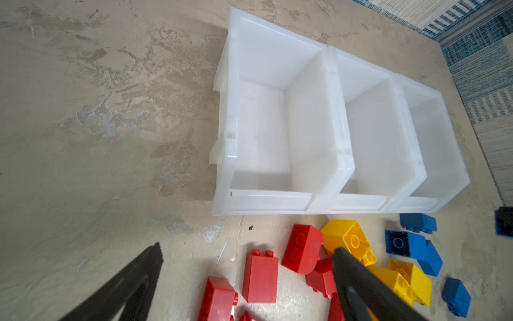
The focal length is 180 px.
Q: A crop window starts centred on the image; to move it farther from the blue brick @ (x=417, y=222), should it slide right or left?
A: left
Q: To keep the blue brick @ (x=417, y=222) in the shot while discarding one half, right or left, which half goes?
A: left
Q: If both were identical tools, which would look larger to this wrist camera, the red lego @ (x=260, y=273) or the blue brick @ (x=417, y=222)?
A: the red lego
